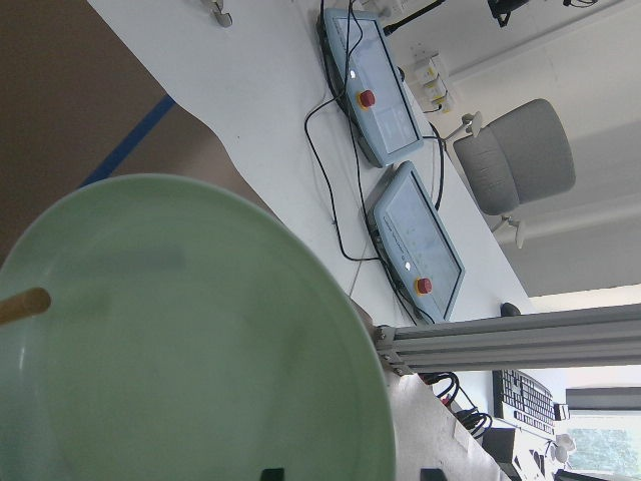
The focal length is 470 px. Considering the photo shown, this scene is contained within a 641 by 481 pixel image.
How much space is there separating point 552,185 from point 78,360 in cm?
214.3

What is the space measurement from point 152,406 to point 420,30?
228.9cm

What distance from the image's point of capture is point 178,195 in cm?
17.3

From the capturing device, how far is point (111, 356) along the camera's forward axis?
20.0 centimetres

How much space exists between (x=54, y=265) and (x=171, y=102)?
25.2cm

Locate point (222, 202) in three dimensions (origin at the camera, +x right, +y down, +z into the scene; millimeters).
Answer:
(-35, -14, 165)

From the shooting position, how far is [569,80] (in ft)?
6.984

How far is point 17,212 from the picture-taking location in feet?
0.987

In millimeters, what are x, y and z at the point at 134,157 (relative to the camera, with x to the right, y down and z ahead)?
(-149, -68, 373)

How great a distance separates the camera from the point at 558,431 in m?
1.420

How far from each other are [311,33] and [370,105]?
159 millimetres

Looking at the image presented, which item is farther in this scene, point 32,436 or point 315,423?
point 32,436

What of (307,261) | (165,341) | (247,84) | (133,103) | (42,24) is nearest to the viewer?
(307,261)

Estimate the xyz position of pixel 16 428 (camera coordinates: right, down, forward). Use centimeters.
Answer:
(-13.2, 8.1, 20.1)

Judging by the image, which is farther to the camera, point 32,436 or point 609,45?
point 609,45

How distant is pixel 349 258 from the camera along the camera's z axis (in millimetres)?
762

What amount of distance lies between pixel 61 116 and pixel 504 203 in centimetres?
201.0

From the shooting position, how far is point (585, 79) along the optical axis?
2103 millimetres

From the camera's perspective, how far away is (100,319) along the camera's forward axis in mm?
200

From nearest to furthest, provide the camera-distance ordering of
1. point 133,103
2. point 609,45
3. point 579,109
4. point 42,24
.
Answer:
point 42,24
point 133,103
point 609,45
point 579,109

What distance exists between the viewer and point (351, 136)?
83.8 cm

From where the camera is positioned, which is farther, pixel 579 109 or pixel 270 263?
pixel 579 109

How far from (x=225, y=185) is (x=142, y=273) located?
26.1 centimetres
